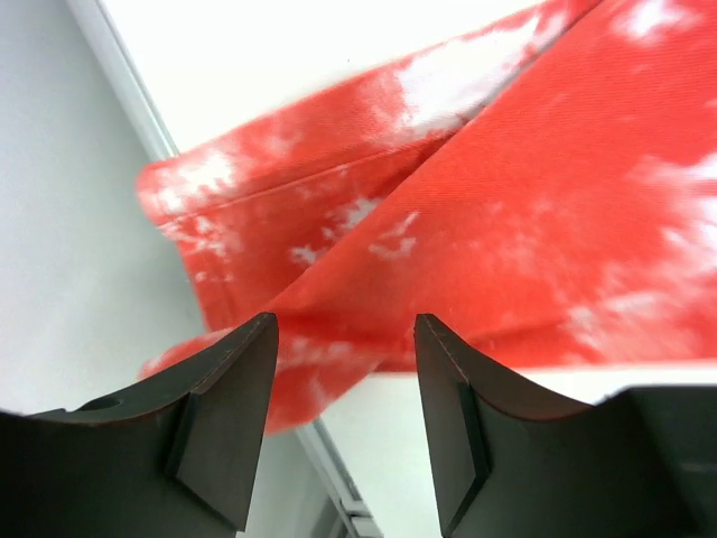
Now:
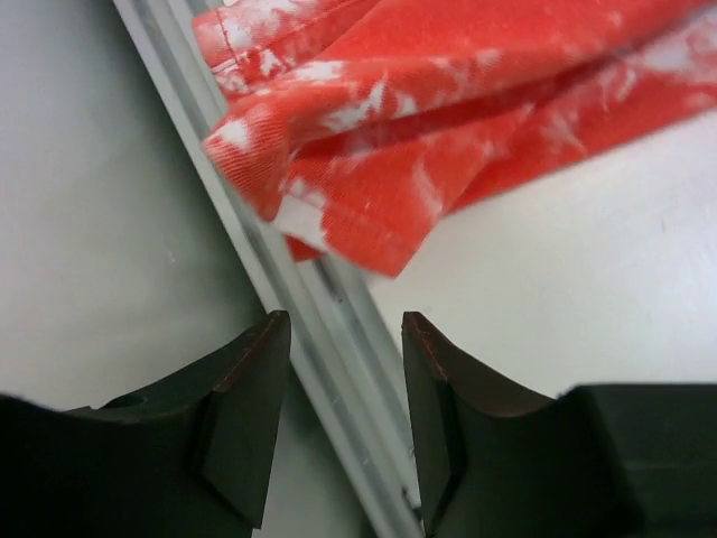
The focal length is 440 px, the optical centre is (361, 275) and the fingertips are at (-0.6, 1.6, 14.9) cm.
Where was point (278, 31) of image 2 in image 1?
[207, 206]
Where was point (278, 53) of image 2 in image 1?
[210, 220]
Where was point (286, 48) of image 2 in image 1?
[216, 219]
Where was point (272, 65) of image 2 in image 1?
[206, 228]
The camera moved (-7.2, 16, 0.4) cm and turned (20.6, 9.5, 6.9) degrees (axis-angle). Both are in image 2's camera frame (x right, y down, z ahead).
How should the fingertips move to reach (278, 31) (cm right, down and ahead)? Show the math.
Match in image 1: (207, 206)
Lens distortion: small
Without the rotation = (207, 206) rotated by (-20.6, -9.5, -6.9) degrees = (117, 393)
Parallax in y = 393 - 31 = 362 px
Pixels from centre = 393 - 275 = 118 px
Depth = (focal length * move down - pixels from centre * move ahead) / parallax = (440 * 16 - 118 * 0.4) / 362 = (7040 - 47.2) / 362 = 6992.8 / 362 = 19.3 cm
Right of the camera = (x - centre x) * depth / focal length = (278 - 361) * 19.3 / 440 = -3.6 cm
Down from the camera = (y - centre y) * depth / focal length = (31 - 275) * 19.3 / 440 = -10.7 cm
From the fingertips = (right, down, depth) - fingertips = (-3.6, -10.7, 19.3) - (-0.6, 1.6, 14.9) = (-3.0, -12.3, 4.4) cm
Between the fingers? no
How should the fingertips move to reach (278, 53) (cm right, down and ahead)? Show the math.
Match in image 1: (210, 220)
Lens distortion: small
Without the rotation = (210, 220) rotated by (-20.6, -9.5, -6.9) degrees = (120, 408)
Parallax in y = 408 - 53 = 355 px
Pixels from centre = 408 - 275 = 133 px
Depth = (focal length * move down - pixels from centre * move ahead) / parallax = (440 * 16 - 133 * 0.4) / 355 = (7040 - 53.2) / 355 = 6986.8 / 355 = 19.7 cm
Right of the camera = (x - centre x) * depth / focal length = (278 - 361) * 19.7 / 440 = -3.7 cm
Down from the camera = (y - centre y) * depth / focal length = (53 - 275) * 19.7 / 440 = -9.9 cm
From the fingertips = (right, down, depth) - fingertips = (-3.7, -9.9, 19.7) - (-0.6, 1.6, 14.9) = (-3.1, -11.5, 4.8) cm
Between the fingers? no
